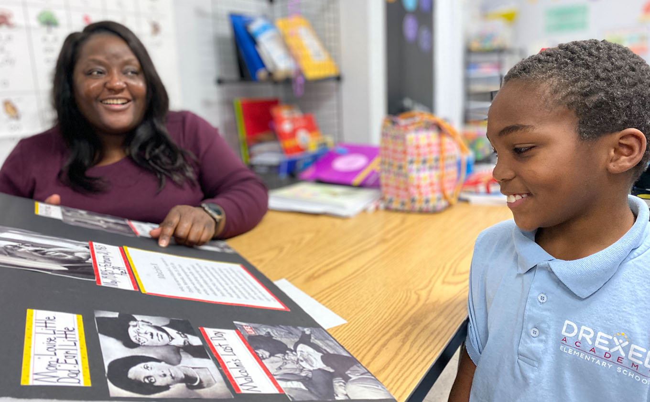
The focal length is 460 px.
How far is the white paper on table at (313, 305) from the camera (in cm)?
78.6
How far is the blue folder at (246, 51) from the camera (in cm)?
207.8
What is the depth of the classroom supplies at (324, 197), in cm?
145.6
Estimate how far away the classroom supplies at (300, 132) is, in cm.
217.2
